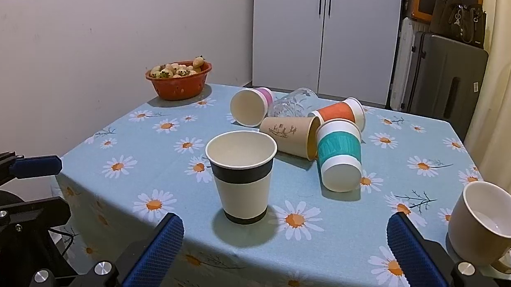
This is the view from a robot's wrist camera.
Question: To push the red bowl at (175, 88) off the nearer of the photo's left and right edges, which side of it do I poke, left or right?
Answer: Right.

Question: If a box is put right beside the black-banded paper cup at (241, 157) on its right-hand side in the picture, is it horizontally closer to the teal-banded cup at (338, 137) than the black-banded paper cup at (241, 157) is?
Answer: Yes.

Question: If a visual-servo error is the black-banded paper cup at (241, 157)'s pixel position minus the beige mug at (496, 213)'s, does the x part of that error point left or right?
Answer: Left.

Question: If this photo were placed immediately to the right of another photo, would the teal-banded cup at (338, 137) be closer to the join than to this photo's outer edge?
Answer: No.

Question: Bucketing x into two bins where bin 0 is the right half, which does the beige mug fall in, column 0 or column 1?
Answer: Column 0.

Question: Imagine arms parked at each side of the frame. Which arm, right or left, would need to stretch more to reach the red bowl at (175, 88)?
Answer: Right.

